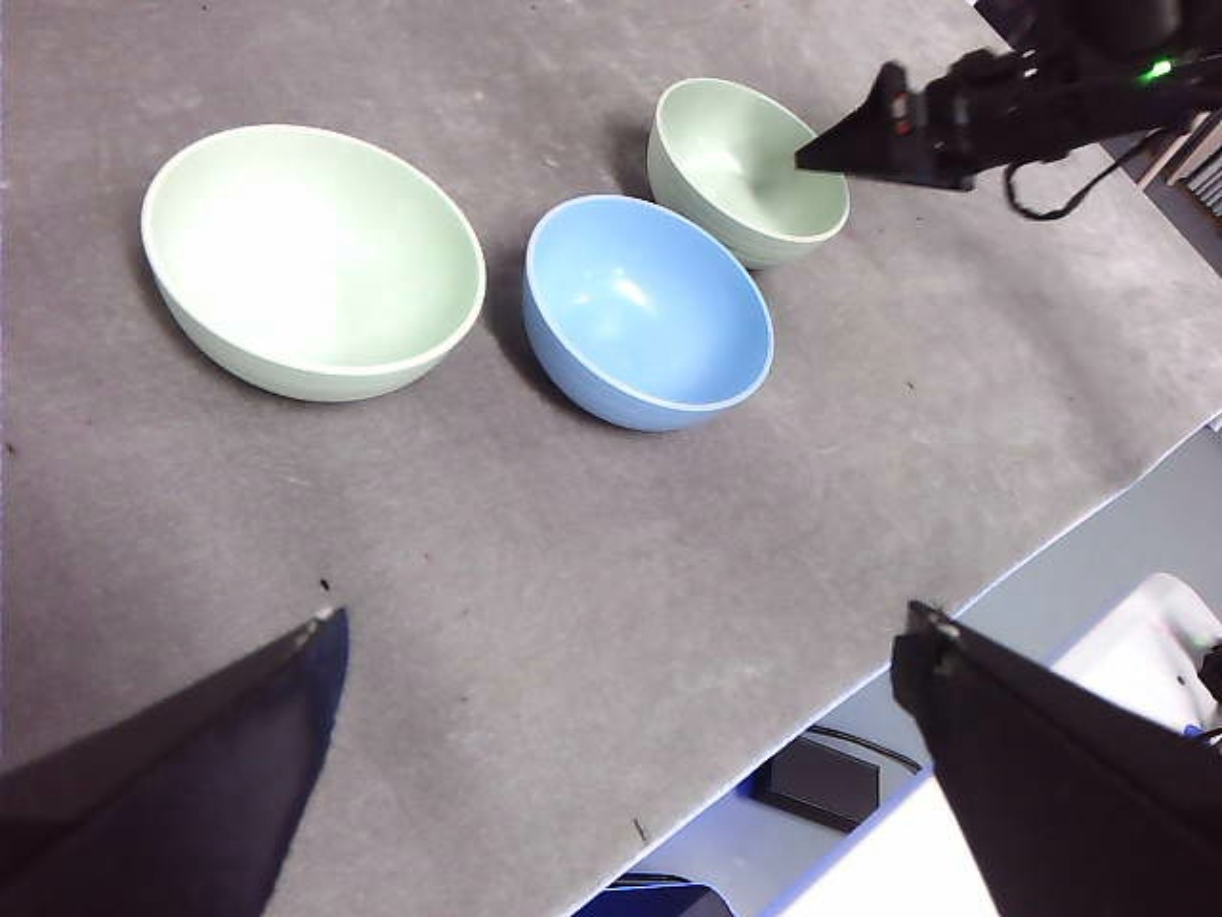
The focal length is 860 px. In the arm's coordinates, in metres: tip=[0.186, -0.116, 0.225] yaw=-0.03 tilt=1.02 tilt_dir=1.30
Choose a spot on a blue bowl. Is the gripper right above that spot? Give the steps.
Blue bowl: at (646, 319)
Going straight down, the gripper lands at: (388, 885)
Offset right in the image ≈ 0.096 m
Offset up in the image ≈ 0.294 m
Image right, in the arm's axes = (cos(yaw), sin(yaw)) = (cos(-0.03), sin(-0.03)) = (1.000, -0.030)
Image up, in the arm's axes = (-sin(yaw), cos(yaw)) = (0.030, 1.000)
Move = offset right * image right + offset up * image up = 0.096 * (1.000, -0.030) + 0.294 * (0.030, 1.000) = (0.105, 0.291) m
Target = tip + move = (0.186, -0.116) + (0.105, 0.291) = (0.291, 0.175) m
Distance to move = sqrt(0.105^2 + 0.291^2) = 0.309 m
Lined up (within 0.02 m)? 0.309 >= 0.02, so no
